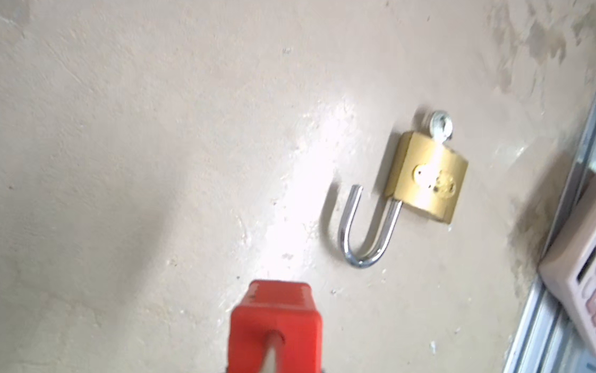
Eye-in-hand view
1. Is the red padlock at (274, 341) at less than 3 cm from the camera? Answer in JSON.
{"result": false}
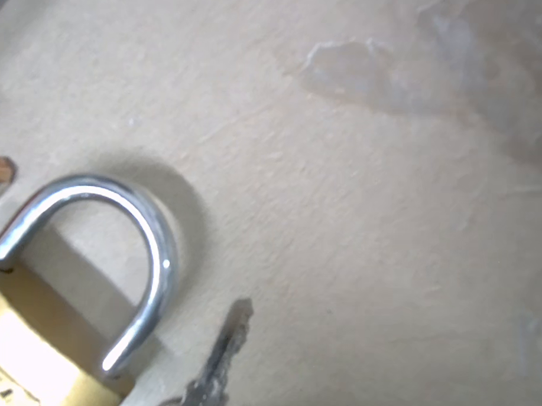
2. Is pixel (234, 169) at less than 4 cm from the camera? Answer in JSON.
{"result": false}
